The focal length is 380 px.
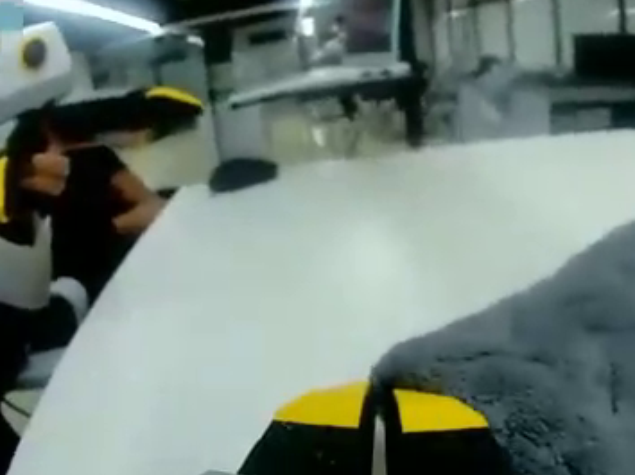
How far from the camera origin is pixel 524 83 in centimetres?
175.8

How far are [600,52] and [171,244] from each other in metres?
3.341

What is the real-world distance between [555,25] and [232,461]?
15.281 feet

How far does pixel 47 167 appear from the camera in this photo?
0.772 feet

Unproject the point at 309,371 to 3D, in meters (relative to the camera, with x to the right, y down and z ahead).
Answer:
(-0.005, 0.069, 0.188)

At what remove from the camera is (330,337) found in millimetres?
210

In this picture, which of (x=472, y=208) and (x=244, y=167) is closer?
(x=472, y=208)

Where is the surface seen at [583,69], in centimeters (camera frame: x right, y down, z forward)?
(221.9, -141.7, 240.8)

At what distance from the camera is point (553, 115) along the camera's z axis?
5.489 ft

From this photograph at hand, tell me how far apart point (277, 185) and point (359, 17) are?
389 millimetres

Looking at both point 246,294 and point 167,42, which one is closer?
point 246,294

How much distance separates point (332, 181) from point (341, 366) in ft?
1.021

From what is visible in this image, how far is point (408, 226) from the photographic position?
1.061 feet

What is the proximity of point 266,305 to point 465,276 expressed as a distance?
0.439 feet

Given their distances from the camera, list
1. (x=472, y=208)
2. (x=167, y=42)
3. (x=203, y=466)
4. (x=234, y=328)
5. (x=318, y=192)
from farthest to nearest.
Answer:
(x=167, y=42) → (x=318, y=192) → (x=472, y=208) → (x=234, y=328) → (x=203, y=466)

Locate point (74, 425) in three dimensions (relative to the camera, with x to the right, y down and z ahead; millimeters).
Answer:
(-136, 104, 159)

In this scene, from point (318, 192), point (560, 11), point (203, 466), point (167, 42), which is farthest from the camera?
point (167, 42)

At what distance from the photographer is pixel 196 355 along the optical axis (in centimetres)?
20.9

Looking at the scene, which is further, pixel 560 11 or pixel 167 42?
pixel 167 42

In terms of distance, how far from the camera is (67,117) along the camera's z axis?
24.0cm

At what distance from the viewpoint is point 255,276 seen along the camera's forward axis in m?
0.285

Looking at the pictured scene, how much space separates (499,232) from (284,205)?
0.226 meters

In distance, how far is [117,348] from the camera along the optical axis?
8.63 inches
